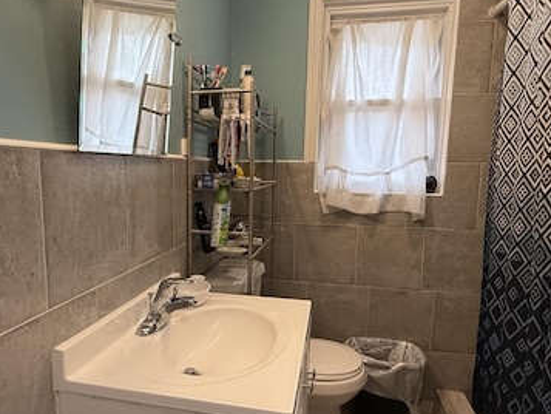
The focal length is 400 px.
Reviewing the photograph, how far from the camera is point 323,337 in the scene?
2170 mm

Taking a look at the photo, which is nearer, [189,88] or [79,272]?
[79,272]

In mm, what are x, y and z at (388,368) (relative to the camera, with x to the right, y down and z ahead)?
(517, 763, 1886)

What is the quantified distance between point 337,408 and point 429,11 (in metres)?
1.87

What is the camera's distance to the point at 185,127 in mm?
1504

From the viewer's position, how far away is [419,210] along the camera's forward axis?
200cm

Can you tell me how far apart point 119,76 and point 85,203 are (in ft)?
1.10

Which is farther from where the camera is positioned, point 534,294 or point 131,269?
point 534,294

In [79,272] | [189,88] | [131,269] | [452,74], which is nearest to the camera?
[79,272]

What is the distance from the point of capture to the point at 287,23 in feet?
6.81

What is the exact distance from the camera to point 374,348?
2.06m

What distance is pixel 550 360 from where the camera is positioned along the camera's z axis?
1.33 metres

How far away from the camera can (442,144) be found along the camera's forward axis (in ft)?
6.75

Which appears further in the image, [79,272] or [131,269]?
[131,269]

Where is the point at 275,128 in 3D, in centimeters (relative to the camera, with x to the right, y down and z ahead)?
(-1, -41, 213)

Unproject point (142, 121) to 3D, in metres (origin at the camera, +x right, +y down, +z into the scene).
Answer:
(-0.38, -0.24, 1.10)

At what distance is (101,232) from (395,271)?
5.12 ft

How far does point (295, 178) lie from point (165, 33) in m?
1.07

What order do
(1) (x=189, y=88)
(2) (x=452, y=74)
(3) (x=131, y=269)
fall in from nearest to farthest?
1. (3) (x=131, y=269)
2. (1) (x=189, y=88)
3. (2) (x=452, y=74)

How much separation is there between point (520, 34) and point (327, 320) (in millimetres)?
1511

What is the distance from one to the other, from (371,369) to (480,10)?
1733 millimetres

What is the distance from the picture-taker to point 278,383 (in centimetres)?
80

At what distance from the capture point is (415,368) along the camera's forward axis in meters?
1.88
